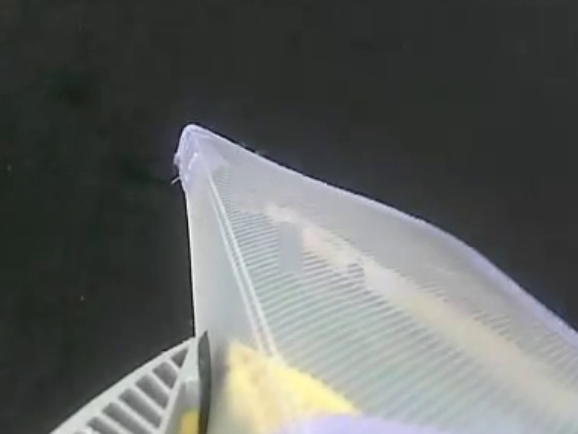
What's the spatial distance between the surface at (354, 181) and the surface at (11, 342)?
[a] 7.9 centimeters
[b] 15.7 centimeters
b
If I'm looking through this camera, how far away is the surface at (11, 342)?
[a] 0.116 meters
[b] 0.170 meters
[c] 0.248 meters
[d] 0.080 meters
c
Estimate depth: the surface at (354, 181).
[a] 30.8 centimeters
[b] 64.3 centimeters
a
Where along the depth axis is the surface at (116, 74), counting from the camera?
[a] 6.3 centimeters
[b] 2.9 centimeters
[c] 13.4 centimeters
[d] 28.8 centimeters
d
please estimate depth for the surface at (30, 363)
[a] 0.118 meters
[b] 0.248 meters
b
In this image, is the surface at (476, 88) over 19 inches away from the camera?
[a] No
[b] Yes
a
